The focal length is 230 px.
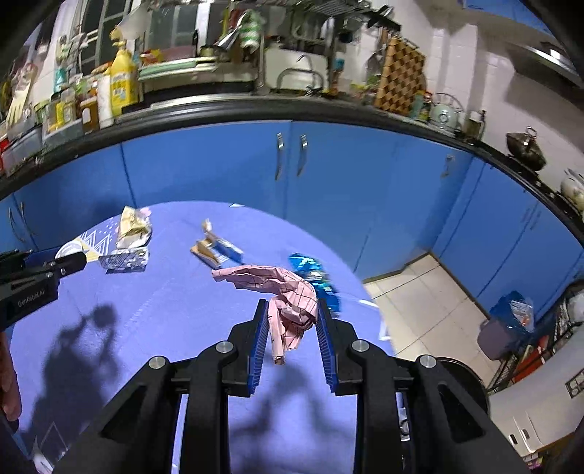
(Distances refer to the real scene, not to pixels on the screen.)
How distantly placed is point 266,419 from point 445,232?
141.5 centimetres

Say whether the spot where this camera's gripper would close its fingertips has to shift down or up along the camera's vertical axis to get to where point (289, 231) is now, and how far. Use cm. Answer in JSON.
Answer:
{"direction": "up", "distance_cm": 6.2}

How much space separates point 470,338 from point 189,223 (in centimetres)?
132.2

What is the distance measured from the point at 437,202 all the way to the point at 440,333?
648 millimetres

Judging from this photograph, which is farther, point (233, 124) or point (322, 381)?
point (233, 124)

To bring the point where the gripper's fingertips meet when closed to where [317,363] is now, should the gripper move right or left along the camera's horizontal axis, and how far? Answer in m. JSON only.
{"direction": "right", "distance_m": 0.025}

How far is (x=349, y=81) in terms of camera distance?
83.8 centimetres

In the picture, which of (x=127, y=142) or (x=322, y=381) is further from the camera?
(x=127, y=142)

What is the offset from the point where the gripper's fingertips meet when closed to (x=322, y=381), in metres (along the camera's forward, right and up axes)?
(0.061, 0.029, -0.094)

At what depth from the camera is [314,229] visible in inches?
27.53

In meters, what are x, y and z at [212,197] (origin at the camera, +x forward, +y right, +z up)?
(0.481, -0.180, 0.114)

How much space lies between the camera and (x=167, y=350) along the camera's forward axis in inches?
7.55

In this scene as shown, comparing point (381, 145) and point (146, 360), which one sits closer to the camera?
point (146, 360)

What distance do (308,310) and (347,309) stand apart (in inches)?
6.51

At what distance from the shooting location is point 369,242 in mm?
879

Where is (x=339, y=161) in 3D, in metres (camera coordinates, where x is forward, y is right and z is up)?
(0.567, 0.130, 0.232)

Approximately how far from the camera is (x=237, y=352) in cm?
7.4

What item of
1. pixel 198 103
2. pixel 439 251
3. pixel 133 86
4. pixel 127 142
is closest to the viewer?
pixel 127 142

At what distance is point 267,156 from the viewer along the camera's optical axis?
474mm

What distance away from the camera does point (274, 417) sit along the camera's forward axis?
158 millimetres

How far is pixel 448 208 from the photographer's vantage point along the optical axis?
103.6cm

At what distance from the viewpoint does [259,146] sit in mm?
450

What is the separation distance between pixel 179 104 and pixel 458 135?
1.52m

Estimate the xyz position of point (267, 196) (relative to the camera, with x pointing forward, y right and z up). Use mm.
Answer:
(545, -59, 126)

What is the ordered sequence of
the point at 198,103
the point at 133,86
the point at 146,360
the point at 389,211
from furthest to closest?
the point at 389,211 > the point at 133,86 > the point at 198,103 > the point at 146,360

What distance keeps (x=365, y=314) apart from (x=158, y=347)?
0.796ft

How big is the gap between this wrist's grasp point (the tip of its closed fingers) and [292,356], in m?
0.11
